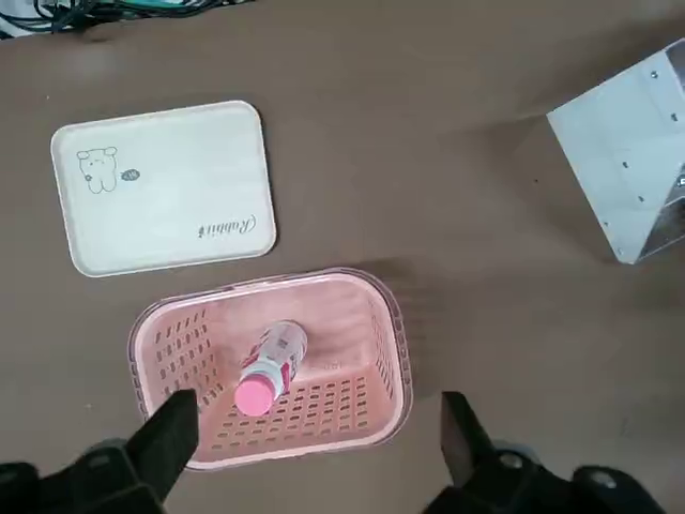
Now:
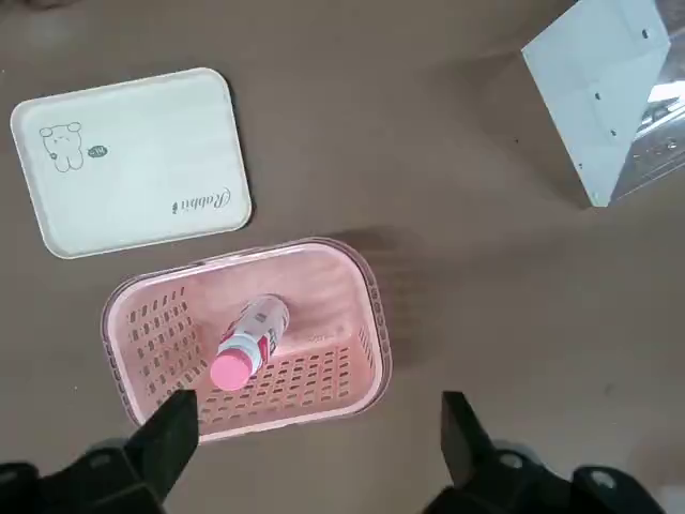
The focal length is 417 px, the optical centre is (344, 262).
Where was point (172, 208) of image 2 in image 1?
[199, 232]
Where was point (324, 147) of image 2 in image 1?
[349, 179]
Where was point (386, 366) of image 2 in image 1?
[408, 397]
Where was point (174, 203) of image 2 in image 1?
[201, 228]
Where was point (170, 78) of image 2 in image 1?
[205, 109]
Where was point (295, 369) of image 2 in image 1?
[312, 397]
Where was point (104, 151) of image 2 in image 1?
[137, 175]
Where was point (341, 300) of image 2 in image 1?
[359, 329]
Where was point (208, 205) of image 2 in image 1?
[233, 230]
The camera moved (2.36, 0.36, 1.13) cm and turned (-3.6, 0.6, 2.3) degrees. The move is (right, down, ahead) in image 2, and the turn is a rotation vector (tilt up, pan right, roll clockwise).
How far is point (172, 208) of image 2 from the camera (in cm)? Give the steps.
In image 1: (199, 232)
Lens distortion: small
Without the rotation = (199, 232) rotated by (3.6, -0.6, -2.3) degrees = (192, 211)
Disparity in x = 192 - 172 = 20 px
Pixels from centre = 192 - 344 = -152 px
Depth = (focal length * move right - pixels from centre * move ahead) / disparity = (417 * 2.36 - (-152) * 1.13) / 20 = (984.12 - (-171.76)) / 20 = 1155.88 / 20 = 57.8 cm
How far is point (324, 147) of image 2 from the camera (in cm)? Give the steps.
In image 1: (349, 179)
Lens distortion: small
Without the rotation = (349, 179) rotated by (3.6, -0.6, -2.3) degrees = (341, 151)
Disparity in x = 341 - 324 = 17 px
Pixels from centre = 341 - 344 = -3 px
Depth = (focal length * move right - pixels from centre * move ahead) / disparity = (417 * 2.36 - (-3) * 1.13) / 17 = (984.12 - (-3.39)) / 17 = 987.51 / 17 = 58.1 cm
